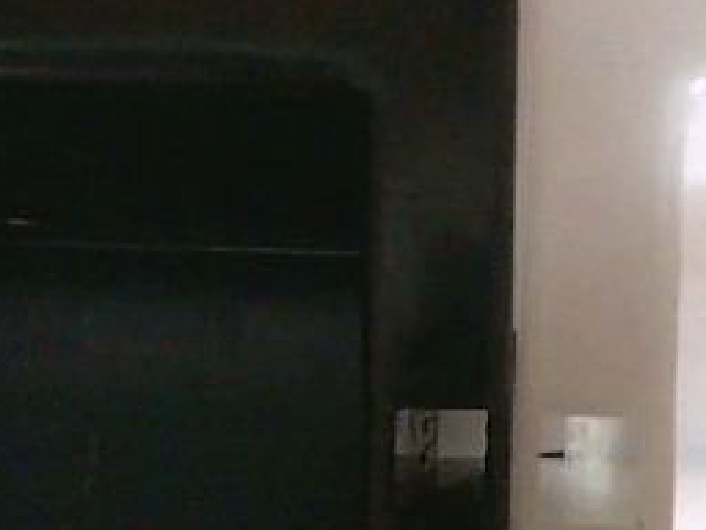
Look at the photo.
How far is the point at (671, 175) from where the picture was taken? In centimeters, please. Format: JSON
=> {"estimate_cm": 7.5}
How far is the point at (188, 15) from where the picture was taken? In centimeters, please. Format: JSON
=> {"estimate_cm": 7.8}
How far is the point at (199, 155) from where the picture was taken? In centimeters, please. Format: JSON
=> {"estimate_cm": 9.5}
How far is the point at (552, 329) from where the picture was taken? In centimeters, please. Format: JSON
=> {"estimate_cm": 7.4}
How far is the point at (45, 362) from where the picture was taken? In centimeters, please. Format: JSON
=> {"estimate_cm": 13.4}
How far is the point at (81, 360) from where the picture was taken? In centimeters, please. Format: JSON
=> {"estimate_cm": 13.3}
